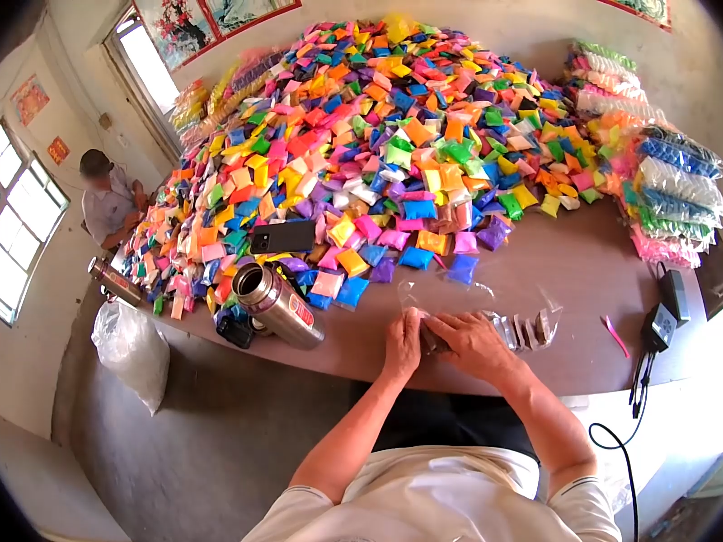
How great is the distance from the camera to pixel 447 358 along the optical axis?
0.414 meters

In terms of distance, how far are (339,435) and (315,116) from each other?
79.5 centimetres

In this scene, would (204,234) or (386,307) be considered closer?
(386,307)

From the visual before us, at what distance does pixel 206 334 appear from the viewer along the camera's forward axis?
58.7 centimetres

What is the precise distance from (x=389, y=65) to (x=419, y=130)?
0.322 metres

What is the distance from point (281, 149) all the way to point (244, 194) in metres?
0.167

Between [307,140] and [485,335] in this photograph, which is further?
[307,140]

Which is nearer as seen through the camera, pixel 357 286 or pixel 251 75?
pixel 357 286

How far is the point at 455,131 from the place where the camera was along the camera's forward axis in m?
0.586

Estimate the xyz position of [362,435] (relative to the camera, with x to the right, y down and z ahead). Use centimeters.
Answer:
(0.0, 25.4, 37.4)

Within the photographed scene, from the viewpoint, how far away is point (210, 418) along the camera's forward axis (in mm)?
1135

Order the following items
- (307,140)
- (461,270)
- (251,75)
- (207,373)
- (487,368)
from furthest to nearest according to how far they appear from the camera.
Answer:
(207,373), (251,75), (307,140), (461,270), (487,368)

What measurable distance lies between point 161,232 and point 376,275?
0.783 m

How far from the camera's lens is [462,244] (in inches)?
21.94

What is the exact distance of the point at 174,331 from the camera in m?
1.486

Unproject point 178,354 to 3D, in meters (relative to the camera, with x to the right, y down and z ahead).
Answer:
(-1.132, 0.519, 1.379)

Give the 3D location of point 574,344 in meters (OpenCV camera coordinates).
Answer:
(0.409, 0.144, 0.403)

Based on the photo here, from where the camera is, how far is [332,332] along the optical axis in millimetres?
535

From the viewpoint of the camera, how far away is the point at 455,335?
380 mm

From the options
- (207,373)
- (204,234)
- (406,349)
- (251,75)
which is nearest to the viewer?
(406,349)

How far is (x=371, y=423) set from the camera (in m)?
0.387

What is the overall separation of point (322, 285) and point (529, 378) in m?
0.417

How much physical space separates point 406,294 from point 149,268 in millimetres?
884
